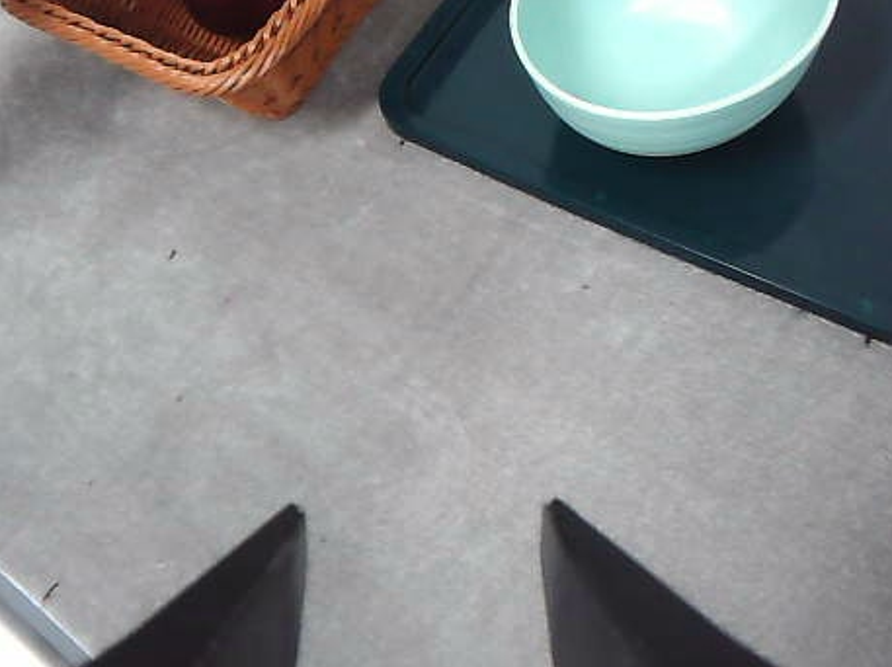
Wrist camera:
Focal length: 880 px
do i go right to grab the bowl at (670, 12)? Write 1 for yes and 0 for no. 1
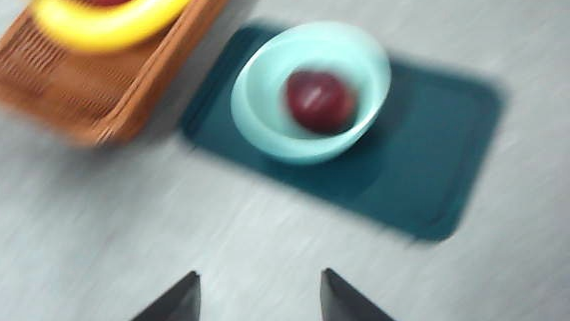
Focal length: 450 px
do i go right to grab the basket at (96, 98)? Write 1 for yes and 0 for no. 0
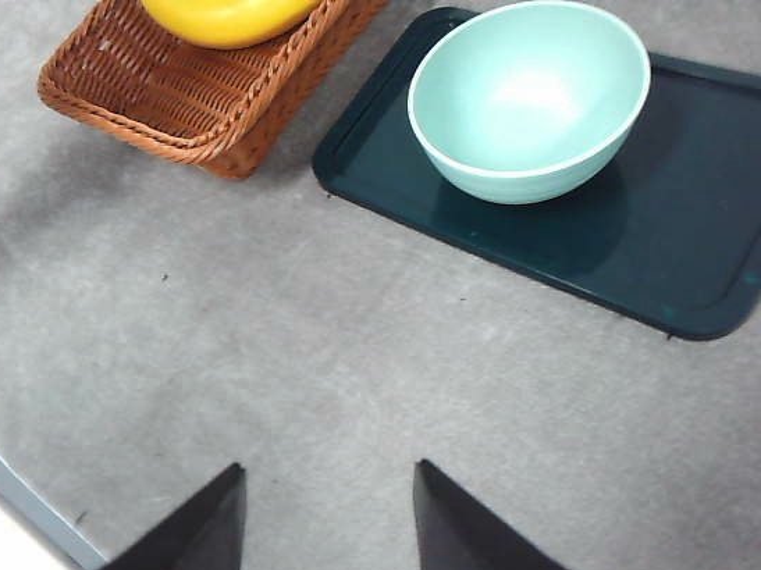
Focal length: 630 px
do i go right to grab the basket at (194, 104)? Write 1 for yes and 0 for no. 0
